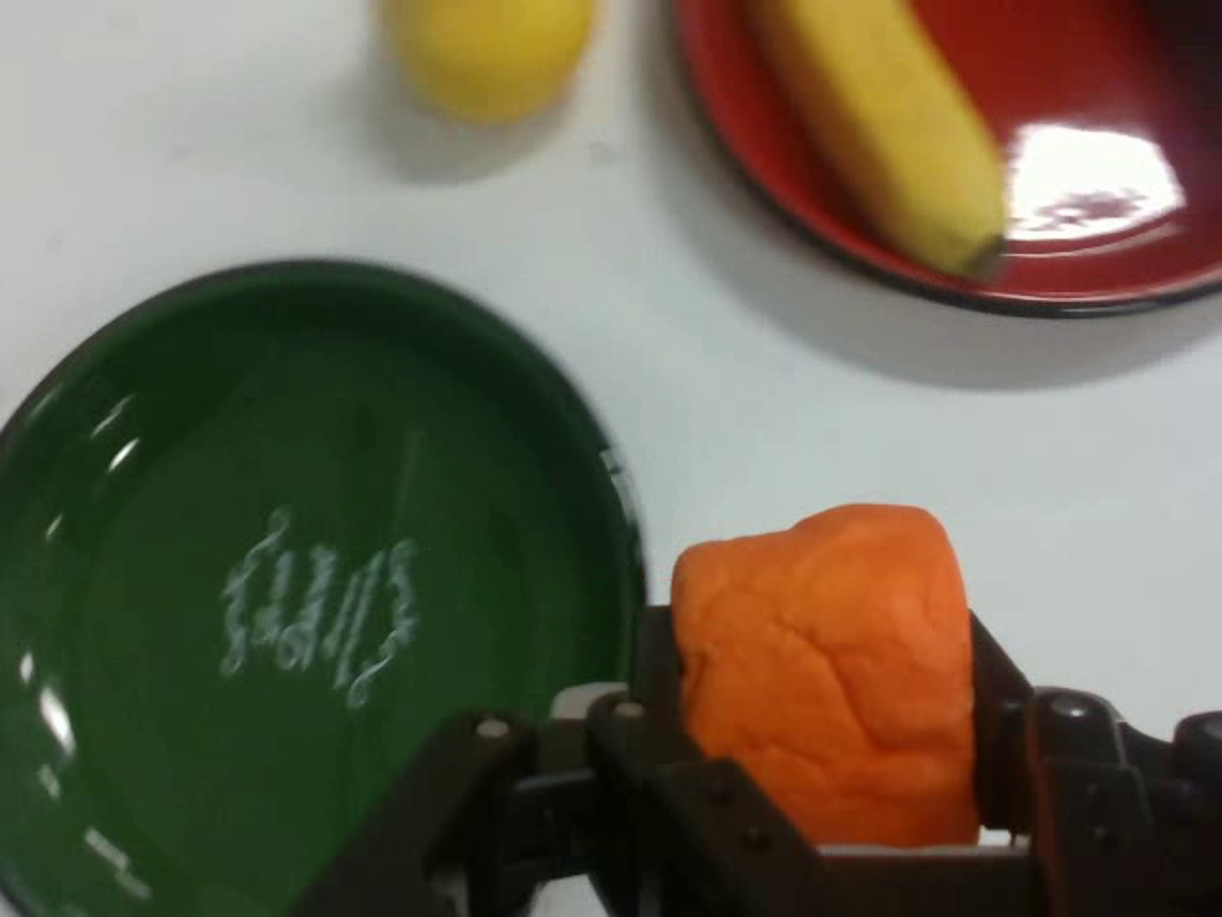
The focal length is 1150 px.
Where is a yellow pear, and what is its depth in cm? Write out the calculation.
Location: (487, 50)
Edge pixels: (398, 62), (579, 62)
Size in pixels = 579 - 398 = 181 px
True size: about 5.7 cm
Depth = focal length * true size / size in pixels = 1150 * 5.7 / 181 = 36.2 cm
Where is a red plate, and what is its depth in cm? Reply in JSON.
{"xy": [1108, 289], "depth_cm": 34.8}
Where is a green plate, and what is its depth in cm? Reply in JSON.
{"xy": [172, 572], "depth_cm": 36.9}
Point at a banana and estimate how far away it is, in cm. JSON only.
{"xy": [881, 117], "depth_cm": 34.4}
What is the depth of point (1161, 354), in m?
0.363
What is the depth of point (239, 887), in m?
0.346
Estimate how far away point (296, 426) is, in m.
0.375
